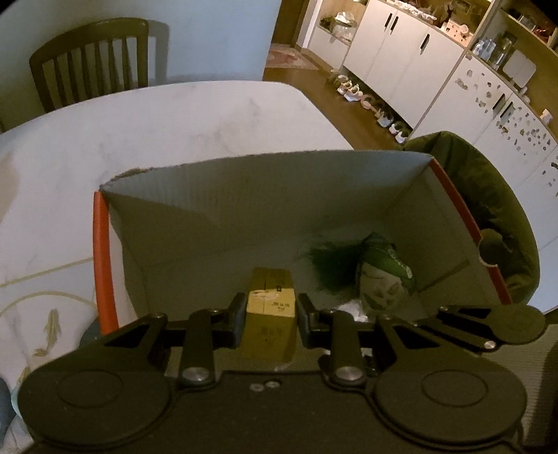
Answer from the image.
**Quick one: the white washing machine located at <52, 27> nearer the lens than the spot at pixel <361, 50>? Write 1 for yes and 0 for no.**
No white washing machine in this image

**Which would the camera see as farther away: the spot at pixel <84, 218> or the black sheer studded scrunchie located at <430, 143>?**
Not in this picture

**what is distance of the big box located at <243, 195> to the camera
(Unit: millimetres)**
176

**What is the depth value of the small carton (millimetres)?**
134

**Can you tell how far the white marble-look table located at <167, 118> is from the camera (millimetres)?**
309

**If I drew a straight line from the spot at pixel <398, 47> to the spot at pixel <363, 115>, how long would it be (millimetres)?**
679

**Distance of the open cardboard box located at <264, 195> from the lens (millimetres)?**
185

